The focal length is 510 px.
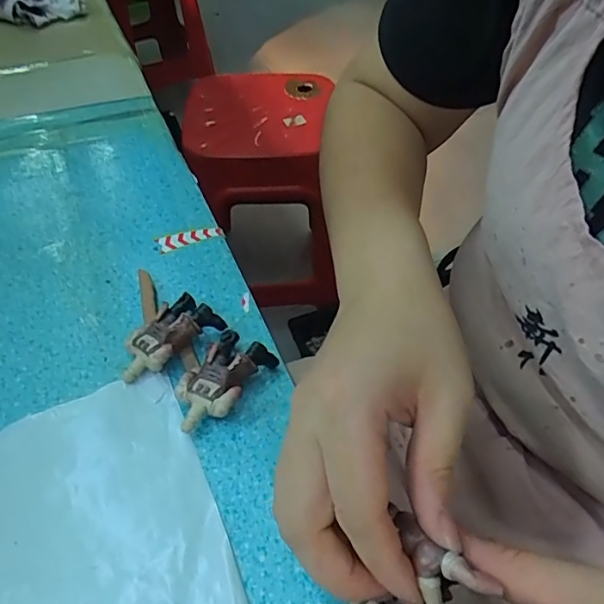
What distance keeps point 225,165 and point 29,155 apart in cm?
46.8

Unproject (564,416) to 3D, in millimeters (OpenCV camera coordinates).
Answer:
(139, 61, 268)

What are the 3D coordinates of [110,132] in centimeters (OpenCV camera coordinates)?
(-16.4, -14.5, 43.4)

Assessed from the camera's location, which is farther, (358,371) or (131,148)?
(131,148)

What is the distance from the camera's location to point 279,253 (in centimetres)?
139.7

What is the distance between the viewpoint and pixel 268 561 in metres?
0.227

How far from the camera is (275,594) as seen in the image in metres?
0.219

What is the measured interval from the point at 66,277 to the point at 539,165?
0.284 metres

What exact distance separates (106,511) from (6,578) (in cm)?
4.5

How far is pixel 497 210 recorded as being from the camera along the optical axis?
0.263 metres

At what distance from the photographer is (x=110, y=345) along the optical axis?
29.9cm

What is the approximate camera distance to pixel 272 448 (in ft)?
0.860

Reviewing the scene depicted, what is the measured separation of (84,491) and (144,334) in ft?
0.285

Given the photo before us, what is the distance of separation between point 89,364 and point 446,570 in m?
0.214

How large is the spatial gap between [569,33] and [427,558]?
0.225 m

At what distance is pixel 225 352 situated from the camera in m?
0.282

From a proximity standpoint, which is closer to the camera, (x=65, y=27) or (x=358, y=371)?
(x=358, y=371)

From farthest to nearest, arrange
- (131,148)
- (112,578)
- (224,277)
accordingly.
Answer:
(131,148), (224,277), (112,578)

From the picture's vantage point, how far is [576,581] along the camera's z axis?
16.9 centimetres

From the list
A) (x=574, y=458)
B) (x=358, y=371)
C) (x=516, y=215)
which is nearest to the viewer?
(x=358, y=371)

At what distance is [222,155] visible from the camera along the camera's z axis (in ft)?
2.769

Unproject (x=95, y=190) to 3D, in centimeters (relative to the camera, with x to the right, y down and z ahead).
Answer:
(-15.8, -8.5, 38.7)
